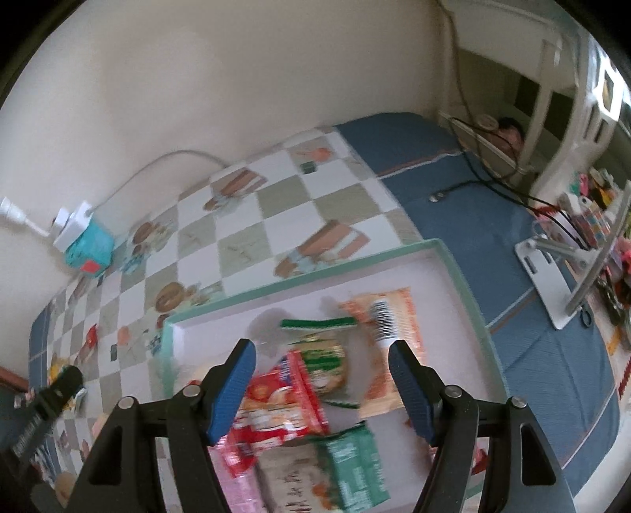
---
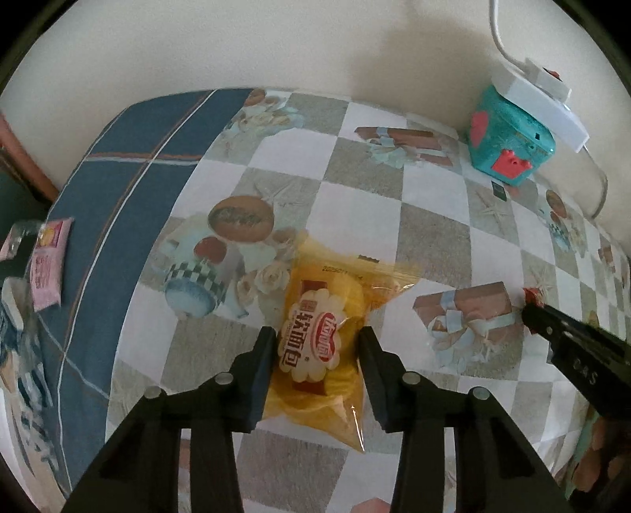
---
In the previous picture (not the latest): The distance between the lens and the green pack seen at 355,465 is 129 mm.
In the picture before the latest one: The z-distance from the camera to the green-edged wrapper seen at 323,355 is 182 mm.
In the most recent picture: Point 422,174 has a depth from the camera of 192 mm.
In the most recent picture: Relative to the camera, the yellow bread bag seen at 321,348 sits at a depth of 100 mm.
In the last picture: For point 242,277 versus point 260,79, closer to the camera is point 242,277.
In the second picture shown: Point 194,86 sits 242 mm from the camera.
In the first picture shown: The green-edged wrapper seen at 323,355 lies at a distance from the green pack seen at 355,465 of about 90 mm.
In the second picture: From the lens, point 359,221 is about 173 mm away.
